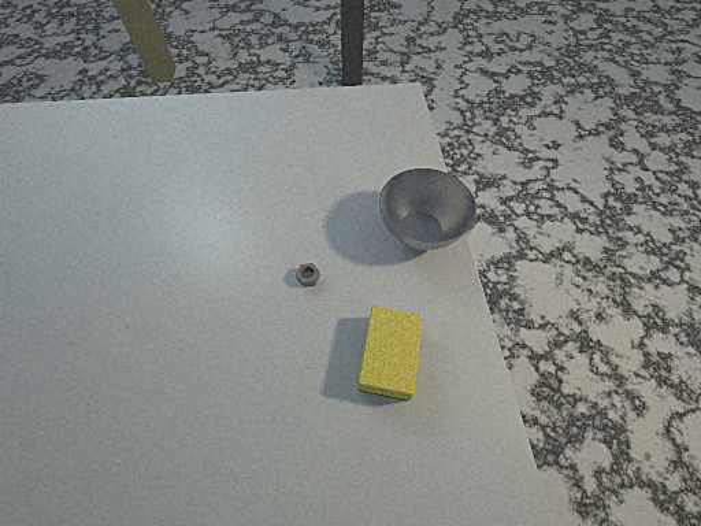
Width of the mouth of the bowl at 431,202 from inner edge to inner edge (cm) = 14.4
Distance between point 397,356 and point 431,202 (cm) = 28.6
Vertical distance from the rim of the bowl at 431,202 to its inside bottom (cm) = 6.6
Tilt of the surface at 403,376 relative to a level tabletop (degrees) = 0
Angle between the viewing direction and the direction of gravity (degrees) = 31
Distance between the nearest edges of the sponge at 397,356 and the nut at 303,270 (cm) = 9.9
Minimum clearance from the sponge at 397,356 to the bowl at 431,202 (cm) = 10.0
